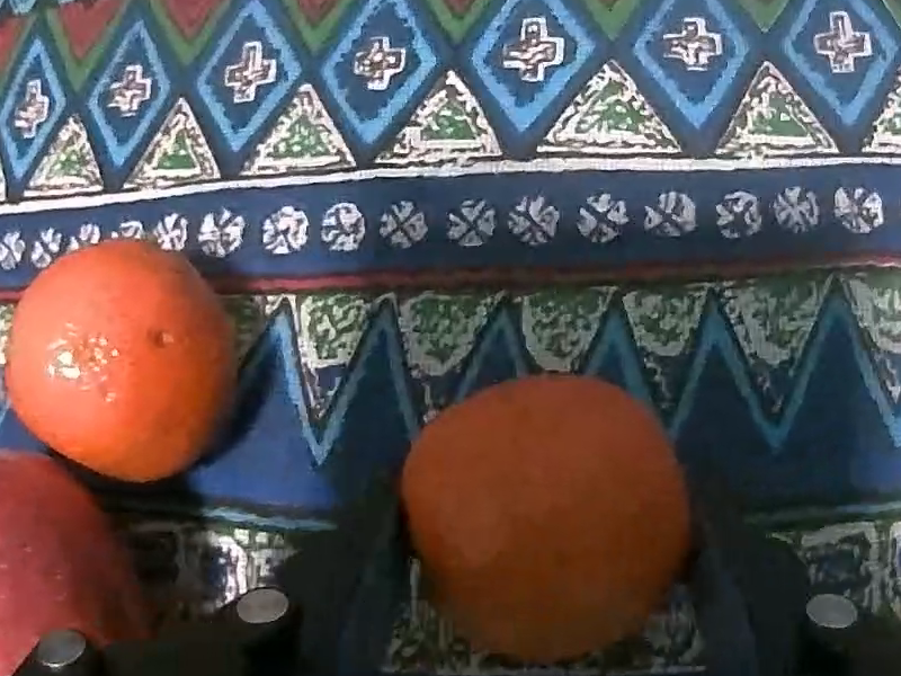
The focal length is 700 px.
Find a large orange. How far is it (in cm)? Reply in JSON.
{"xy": [544, 498], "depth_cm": 9.1}
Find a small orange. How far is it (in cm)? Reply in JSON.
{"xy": [118, 335], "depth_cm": 10.3}
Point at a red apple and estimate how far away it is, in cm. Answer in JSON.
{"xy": [18, 528], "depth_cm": 8.0}
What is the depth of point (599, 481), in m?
0.093
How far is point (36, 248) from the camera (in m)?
0.148
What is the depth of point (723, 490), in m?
0.104
